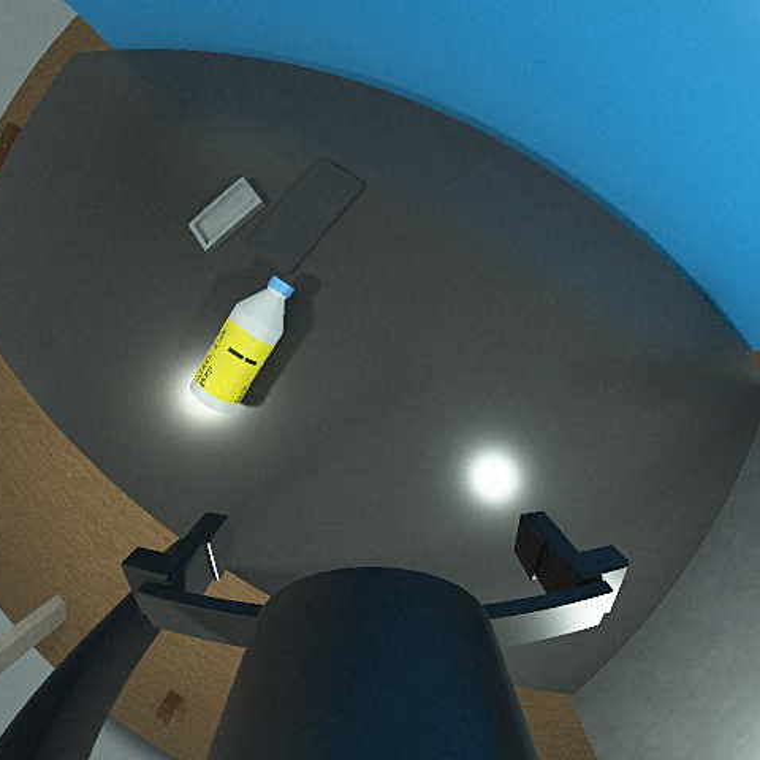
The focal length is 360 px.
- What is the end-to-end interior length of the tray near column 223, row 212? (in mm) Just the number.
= 87
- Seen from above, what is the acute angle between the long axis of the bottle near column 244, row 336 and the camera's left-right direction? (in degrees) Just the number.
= 55
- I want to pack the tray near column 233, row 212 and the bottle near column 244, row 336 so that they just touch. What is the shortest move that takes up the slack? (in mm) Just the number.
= 105
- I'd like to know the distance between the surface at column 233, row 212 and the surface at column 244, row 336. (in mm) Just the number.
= 192
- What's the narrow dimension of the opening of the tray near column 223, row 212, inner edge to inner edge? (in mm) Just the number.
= 42
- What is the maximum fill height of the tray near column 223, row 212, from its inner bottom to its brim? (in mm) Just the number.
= 8
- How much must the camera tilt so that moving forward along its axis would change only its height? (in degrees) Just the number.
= 5
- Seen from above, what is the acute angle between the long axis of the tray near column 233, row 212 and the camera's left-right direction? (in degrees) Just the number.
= 37
